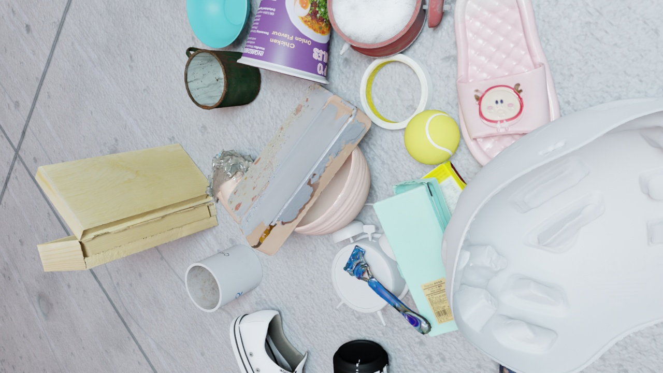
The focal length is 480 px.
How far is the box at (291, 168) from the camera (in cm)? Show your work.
Edges: (349, 102), (246, 241)
Physical span across the line of sight ~ 22.8 cm
Span in the image = sqrt((349 - 246)**2 + (241 - 102)**2) = 173 px
Depth = focal length * physical span / span in the image = 480 * 22.8 / 173 = 63.3 cm
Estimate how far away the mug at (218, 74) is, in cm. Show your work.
Edges: (184, 78), (260, 78)
Physical span across the line of sight ~ 11.5 cm
Span in the image = 260 - 184 = 76 px
Depth = focal length * physical span / span in the image = 480 * 11.5 / 76 = 72.6 cm
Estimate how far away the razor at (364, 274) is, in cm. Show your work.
Edges: (350, 255), (427, 333)
Physical span across the line of sight ~ 13.7 cm
Span in the image = sqrt((427 - 350)**2 + (333 - 255)**2) = 110 px
Depth = focal length * physical span / span in the image = 480 * 13.7 / 110 = 59.8 cm
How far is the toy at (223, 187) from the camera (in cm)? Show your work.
Edges: (250, 155), (236, 221)
Physical span across the line of sight ~ 10.5 cm
Span in the image = sqrt((250 - 236)**2 + (221 - 155)**2) = 67 px
Depth = focal length * physical span / span in the image = 480 * 10.5 / 67 = 75.2 cm
